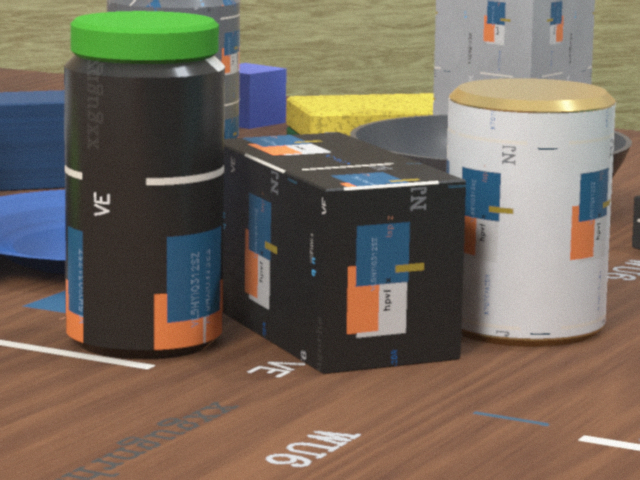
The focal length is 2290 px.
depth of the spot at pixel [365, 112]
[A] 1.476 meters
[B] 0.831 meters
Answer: A
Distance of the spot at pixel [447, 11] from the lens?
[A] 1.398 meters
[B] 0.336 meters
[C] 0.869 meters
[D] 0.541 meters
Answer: A
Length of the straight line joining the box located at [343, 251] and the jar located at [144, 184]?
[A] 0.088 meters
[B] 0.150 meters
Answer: A
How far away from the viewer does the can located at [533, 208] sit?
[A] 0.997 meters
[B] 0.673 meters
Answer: A
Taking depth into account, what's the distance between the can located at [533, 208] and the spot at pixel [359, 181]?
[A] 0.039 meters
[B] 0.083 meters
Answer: B
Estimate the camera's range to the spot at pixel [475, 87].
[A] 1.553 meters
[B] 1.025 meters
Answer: B
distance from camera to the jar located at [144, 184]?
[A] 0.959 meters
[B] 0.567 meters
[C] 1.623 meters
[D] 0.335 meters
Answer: A
